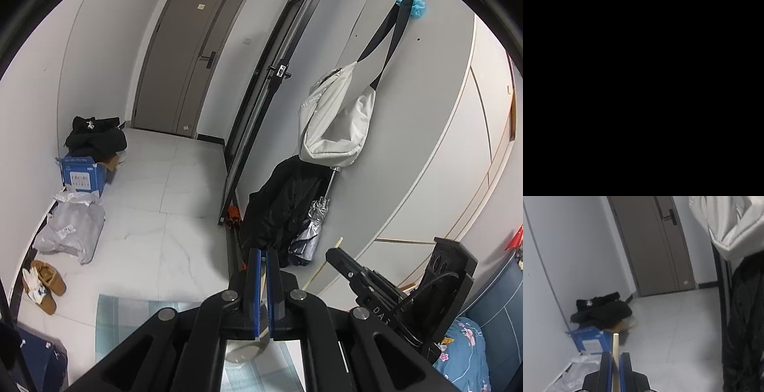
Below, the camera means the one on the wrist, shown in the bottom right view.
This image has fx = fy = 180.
pixel column 537, row 356-pixel column 549, row 240 closer to camera: pixel column 537, row 356
pixel column 545, row 209 depth (from camera): 4 ft
pixel column 527, row 269 compared to pixel column 570, row 229, nearer: pixel column 527, row 269
estimated 3D distance, pixel column 537, row 356 to pixel column 549, row 240: 3 ft
depth order pixel column 710, row 235 vs pixel column 685, row 249 - farther: pixel column 685, row 249
